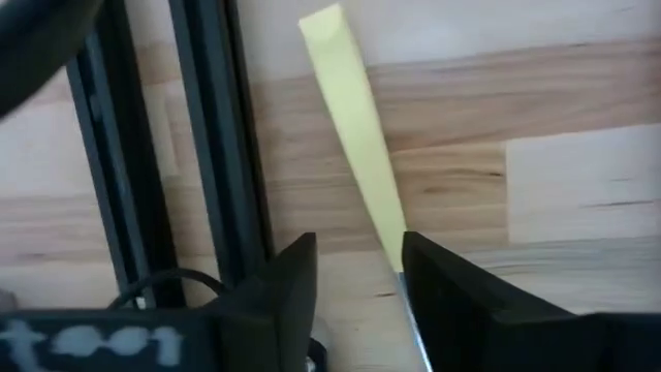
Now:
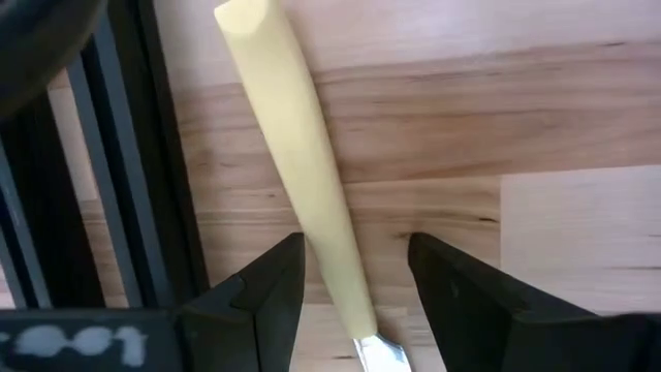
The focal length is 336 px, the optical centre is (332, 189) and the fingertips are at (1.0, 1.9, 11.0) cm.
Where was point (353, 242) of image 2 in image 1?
[398, 202]
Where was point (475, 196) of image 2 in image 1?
[486, 157]
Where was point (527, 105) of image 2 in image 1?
[519, 90]
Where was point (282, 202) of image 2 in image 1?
[337, 169]
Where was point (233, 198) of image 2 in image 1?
[295, 168]
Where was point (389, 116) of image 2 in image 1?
[417, 99]
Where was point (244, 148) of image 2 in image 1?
[306, 127]
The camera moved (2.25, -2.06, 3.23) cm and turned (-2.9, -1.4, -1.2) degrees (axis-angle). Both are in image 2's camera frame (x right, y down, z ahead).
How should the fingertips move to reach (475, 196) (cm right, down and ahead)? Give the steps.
In image 1: (486, 157)
Lens distortion: small
Corrected for the turn = (486, 157) rotated by (2.9, 1.4, 1.2) degrees = (498, 143)
Disparity in y = 143 - 196 = -53 px
Pixels from centre = 143 - 189 = -46 px
Depth = (focal length * move down - pixels from centre * move ahead) / disparity = (336 * (-2.06) - (-46) * 3.23) / (-53) = (-692.16 - (-148.58)) / (-53) = -543.58 / (-53) = 10.3 cm
Right of the camera = (x - centre x) * depth / focal length = (475 - 332) * 10.3 / 336 = 4.4 cm
Down from the camera = (y - centre y) * depth / focal length = (196 - 189) * 10.3 / 336 = 0.2 cm
From the fingertips = (right, down, depth) - fingertips = (4.4, 0.2, 10.3) - (1.0, 1.9, 11.0) = (3.4, -1.7, -0.7) cm
Between the fingers? no
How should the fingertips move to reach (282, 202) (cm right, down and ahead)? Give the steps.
In image 1: (337, 169)
Lens distortion: small
Corrected for the turn = (337, 169) rotated by (2.9, 1.4, 1.2) degrees = (346, 152)
Disparity in x = 346 - 282 = 64 px
Pixels from centre = 346 - 332 = 14 px
Depth = (focal length * move right - pixels from centre * move ahead) / disparity = (336 * 2.25 - 14 * 3.23) / 64 = (756 - 45.22) / 64 = 710.78 / 64 = 11.1 cm
Right of the camera = (x - centre x) * depth / focal length = (282 - 332) * 11.1 / 336 = -1.7 cm
Down from the camera = (y - centre y) * depth / focal length = (202 - 189) * 11.1 / 336 = 0.4 cm
From the fingertips = (right, down, depth) - fingertips = (-1.7, 0.4, 11.1) - (1.0, 1.9, 11.0) = (-2.7, -1.5, 0.1) cm
Between the fingers? maybe
